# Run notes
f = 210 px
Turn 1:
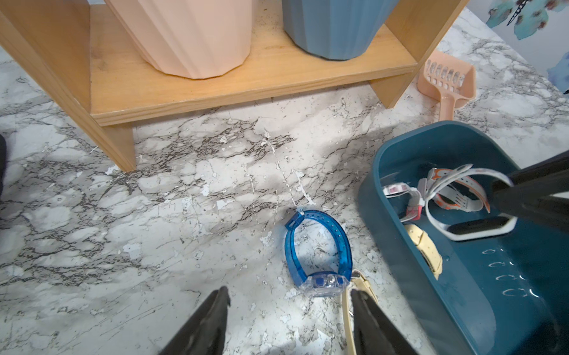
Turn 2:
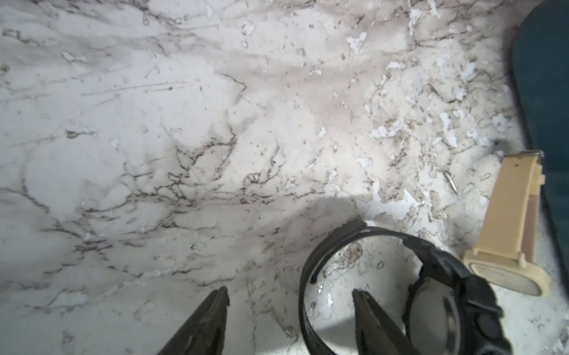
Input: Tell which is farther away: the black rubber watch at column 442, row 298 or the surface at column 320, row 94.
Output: surface at column 320, row 94
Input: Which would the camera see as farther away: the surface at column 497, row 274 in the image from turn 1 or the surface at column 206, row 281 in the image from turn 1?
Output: surface at column 497, row 274 in the image from turn 1
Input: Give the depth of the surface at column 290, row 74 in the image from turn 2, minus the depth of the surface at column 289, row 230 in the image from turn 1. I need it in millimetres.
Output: -90
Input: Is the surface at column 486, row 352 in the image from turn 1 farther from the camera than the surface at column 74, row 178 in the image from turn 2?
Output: yes
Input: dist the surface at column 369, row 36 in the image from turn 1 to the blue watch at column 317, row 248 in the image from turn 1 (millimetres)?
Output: 215
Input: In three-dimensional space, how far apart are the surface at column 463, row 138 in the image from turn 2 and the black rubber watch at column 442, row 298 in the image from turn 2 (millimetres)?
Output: 101
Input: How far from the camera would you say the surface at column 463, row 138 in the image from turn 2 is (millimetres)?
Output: 141
